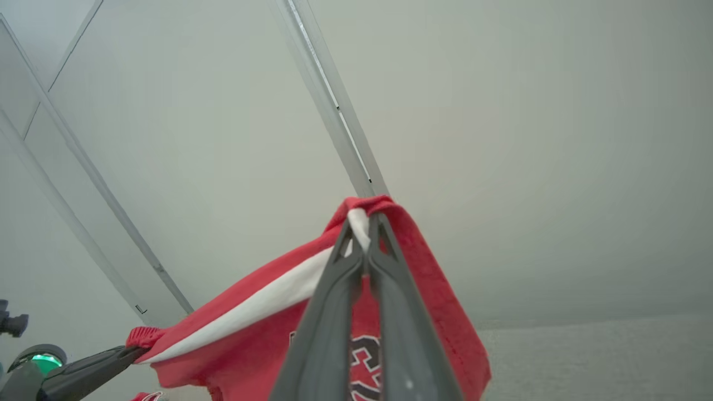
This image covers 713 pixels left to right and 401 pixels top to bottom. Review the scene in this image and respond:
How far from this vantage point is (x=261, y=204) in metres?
0.643

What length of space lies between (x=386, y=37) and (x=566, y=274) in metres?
0.506

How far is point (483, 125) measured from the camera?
427mm

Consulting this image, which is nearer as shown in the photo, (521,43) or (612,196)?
(521,43)

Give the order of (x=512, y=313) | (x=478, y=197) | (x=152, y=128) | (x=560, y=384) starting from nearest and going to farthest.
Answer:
(x=560, y=384) < (x=478, y=197) < (x=512, y=313) < (x=152, y=128)

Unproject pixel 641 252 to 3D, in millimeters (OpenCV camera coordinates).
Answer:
(454, 85, 422)

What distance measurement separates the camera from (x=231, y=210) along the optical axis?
0.683m

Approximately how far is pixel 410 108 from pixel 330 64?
153mm

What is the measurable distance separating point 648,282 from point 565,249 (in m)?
0.138

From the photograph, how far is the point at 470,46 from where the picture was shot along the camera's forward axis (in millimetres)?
387

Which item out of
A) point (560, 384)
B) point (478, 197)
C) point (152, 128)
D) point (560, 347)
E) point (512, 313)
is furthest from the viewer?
point (152, 128)

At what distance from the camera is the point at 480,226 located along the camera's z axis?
1.643 feet

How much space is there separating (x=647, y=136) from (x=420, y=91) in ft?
1.048

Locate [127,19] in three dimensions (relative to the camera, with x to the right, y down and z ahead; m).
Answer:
(-0.477, -0.373, 0.544)

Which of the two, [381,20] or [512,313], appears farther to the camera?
[512,313]

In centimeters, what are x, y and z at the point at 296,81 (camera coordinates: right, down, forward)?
(-10.7, -20.9, 48.3)

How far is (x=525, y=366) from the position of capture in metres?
0.305

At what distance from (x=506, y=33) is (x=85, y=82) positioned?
942 millimetres

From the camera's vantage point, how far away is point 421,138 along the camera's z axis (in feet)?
1.534

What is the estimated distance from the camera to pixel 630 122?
36.2 cm

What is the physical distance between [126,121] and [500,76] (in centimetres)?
83.3

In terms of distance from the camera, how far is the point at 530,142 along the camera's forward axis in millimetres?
417

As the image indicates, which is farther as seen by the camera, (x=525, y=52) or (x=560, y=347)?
(x=525, y=52)
